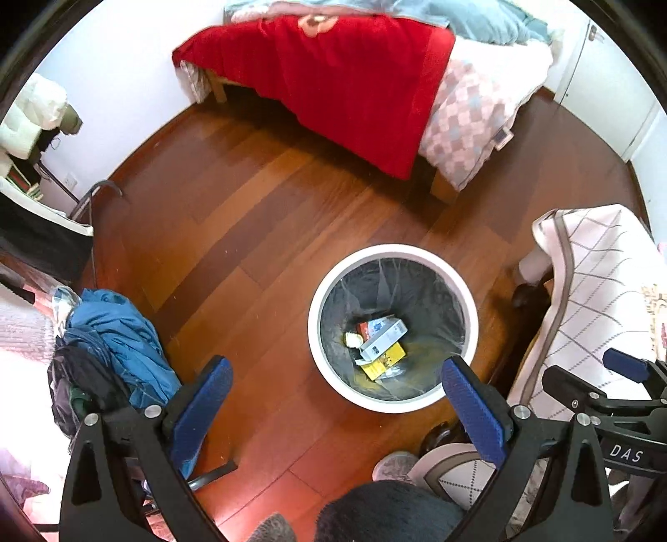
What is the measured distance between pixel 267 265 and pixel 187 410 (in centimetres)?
64.9

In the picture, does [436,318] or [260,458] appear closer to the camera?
[436,318]

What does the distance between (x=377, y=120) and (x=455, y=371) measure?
2.182 ft

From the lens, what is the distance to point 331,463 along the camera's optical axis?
1.634ft

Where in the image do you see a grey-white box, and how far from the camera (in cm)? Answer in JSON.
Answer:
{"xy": [384, 339], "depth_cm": 52.0}

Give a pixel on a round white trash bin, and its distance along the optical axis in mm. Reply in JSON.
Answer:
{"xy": [317, 300], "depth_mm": 360}

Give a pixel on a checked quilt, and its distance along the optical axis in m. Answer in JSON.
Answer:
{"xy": [467, 121], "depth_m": 0.403}

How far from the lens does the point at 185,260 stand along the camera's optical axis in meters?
0.72

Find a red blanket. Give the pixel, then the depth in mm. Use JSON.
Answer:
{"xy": [334, 84], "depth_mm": 552}

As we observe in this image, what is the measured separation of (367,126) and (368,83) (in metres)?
0.13

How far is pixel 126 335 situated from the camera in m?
0.45

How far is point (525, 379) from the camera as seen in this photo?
305 mm

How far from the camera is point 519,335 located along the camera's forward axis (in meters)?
0.57

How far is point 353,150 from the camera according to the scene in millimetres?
713

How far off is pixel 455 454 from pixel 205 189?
1.05 metres

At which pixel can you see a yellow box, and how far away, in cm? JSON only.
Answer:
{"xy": [382, 361], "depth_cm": 54.9}

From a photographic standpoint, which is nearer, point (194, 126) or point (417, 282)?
point (417, 282)

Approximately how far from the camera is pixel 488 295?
0.62 meters

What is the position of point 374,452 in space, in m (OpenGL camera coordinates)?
(0.090, -0.402, -0.502)

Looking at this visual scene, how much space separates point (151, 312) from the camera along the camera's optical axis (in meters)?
0.67

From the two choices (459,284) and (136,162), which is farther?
(136,162)

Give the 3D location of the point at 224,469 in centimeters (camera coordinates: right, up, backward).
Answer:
(-27.4, -45.8, -45.9)

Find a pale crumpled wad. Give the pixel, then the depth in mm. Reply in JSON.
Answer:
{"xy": [352, 339], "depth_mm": 546}
